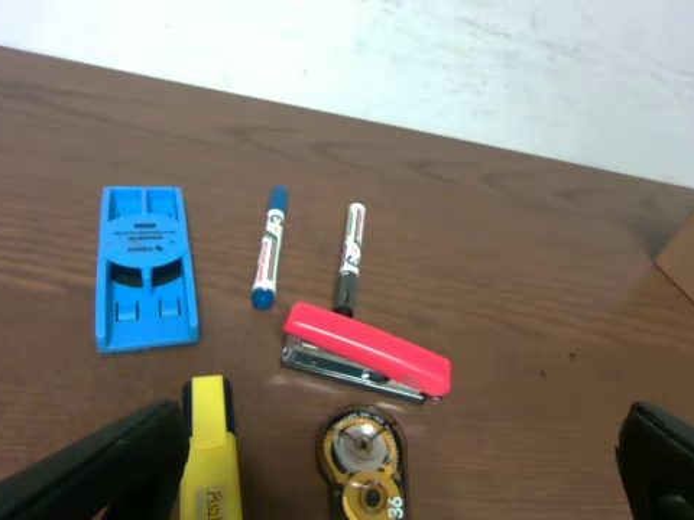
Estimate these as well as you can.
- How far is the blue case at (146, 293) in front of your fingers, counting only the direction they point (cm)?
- Roughly 17.3 centimeters.
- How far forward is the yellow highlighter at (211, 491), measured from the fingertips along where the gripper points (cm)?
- Looks like 6.9 centimeters.
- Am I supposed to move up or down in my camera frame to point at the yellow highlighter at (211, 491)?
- Head down to aim at the yellow highlighter at (211, 491).
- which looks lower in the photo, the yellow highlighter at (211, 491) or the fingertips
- In the photo, the yellow highlighter at (211, 491) appears lower than the fingertips.
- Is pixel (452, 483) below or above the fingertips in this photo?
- In the photo, pixel (452, 483) is below the fingertips.
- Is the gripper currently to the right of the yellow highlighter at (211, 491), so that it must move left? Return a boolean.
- true
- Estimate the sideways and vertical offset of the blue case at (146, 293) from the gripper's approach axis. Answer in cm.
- Aligning the claw with the blue case at (146, 293) in the gripper frame takes 15.2 centimeters to the left and 7.0 centimeters down.
